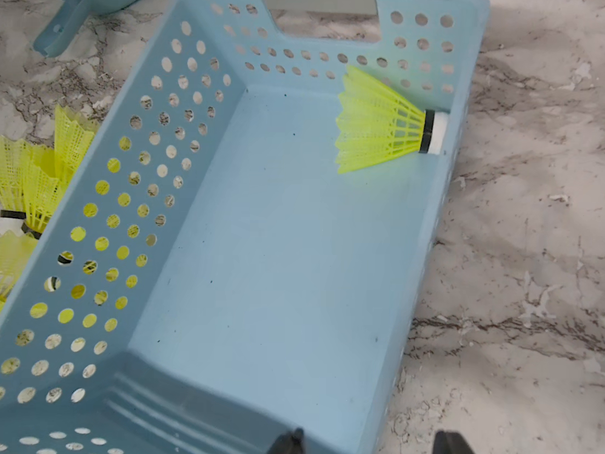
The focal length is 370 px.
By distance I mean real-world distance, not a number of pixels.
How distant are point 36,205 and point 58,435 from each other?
0.168 m

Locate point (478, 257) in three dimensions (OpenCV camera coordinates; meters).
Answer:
(0.111, 0.018, 0.216)

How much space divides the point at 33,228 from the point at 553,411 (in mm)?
389

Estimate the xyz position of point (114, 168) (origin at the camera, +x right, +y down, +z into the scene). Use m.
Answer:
(-0.117, -0.034, 0.258)

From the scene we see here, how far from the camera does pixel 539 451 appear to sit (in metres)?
0.170

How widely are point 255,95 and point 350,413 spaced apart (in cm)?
24.7

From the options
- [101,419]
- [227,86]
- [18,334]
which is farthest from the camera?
[227,86]

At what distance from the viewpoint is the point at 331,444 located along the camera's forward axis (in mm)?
211

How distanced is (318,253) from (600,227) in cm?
17.6

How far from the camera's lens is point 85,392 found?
264 mm

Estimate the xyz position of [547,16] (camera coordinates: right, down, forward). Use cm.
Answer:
(18.3, -14.7, 25.7)

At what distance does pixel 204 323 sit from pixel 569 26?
1.078 feet

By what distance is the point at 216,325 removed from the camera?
264 millimetres

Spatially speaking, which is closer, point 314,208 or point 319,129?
point 314,208

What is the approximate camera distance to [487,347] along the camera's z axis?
0.196 metres

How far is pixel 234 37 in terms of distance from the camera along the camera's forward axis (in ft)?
0.945

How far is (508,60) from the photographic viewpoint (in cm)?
25.6

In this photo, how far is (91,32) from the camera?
1.487 feet

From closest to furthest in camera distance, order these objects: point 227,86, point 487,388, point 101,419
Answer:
1. point 487,388
2. point 101,419
3. point 227,86

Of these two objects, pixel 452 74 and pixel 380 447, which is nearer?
pixel 380 447

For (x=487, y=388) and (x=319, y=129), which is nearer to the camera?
(x=487, y=388)

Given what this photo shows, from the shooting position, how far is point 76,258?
24.5cm

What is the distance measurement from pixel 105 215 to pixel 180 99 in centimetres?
9.3
